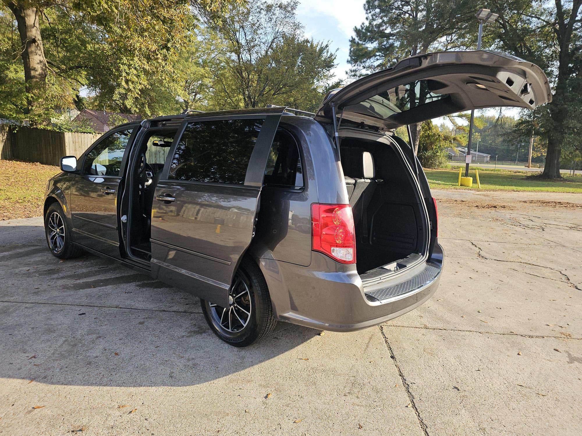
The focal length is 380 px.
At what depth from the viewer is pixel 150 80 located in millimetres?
20812

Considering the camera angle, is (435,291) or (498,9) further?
(498,9)

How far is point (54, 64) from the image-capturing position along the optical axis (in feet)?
68.0

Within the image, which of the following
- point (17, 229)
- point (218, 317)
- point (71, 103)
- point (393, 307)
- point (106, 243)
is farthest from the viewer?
point (71, 103)

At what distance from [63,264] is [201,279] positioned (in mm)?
3094

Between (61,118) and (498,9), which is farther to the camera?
(498,9)

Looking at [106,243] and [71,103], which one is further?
[71,103]

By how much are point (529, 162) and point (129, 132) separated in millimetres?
65058

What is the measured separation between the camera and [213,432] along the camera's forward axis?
2.29m

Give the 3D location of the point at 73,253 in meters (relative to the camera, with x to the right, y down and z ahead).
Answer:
(-3.01, 0.48, 5.28)

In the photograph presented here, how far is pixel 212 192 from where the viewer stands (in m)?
3.19

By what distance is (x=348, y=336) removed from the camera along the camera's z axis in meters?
3.54

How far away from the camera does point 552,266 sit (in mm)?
5930

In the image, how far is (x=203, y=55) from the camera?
33.0 m

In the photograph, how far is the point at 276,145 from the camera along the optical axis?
9.89 feet

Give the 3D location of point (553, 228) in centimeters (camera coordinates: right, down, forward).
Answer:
(606, 25, 882)

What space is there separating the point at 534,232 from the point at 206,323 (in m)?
7.79

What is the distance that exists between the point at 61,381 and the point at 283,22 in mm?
26545

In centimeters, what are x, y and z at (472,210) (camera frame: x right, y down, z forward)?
(546, -24, 1152)

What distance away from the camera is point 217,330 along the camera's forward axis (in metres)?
3.36

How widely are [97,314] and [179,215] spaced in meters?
1.37

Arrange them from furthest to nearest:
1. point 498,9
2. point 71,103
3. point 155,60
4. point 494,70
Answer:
point 498,9 → point 71,103 → point 155,60 → point 494,70

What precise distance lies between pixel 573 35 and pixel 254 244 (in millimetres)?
31321
